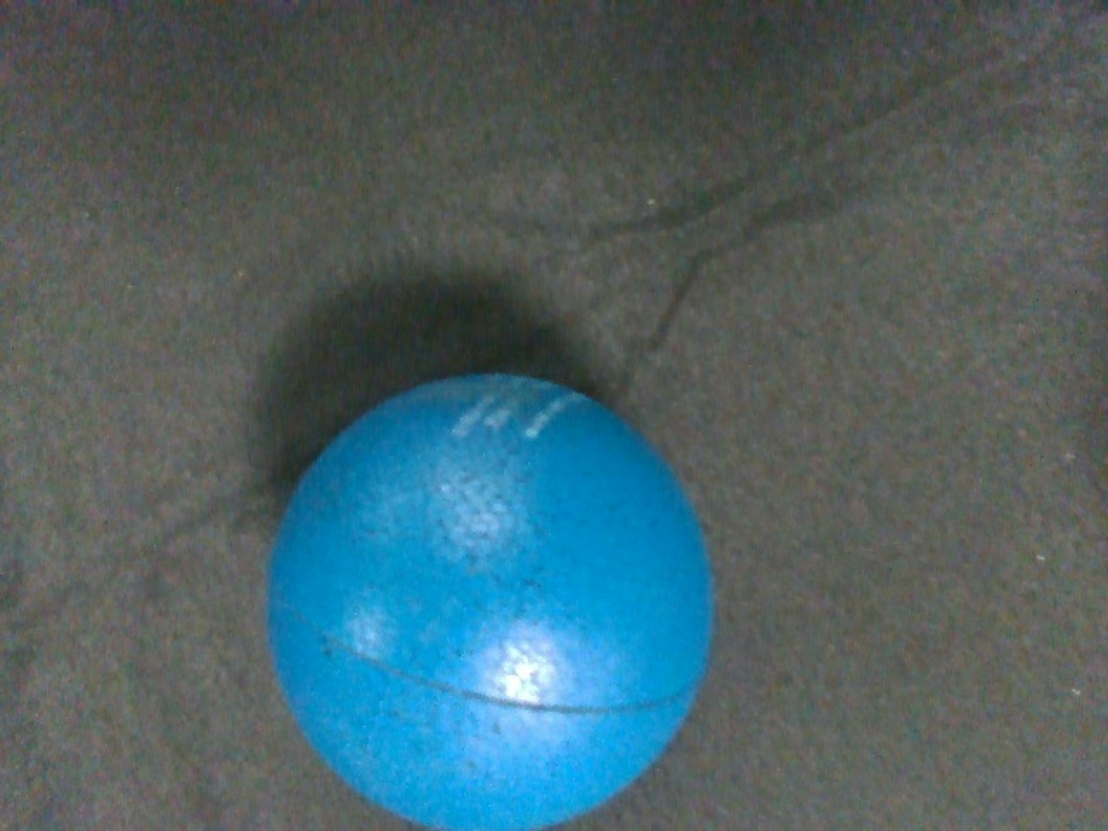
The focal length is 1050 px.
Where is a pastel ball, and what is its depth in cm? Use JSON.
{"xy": [490, 575], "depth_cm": 11.9}
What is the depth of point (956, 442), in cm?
17.8
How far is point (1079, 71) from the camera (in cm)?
17.9
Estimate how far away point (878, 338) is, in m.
0.179
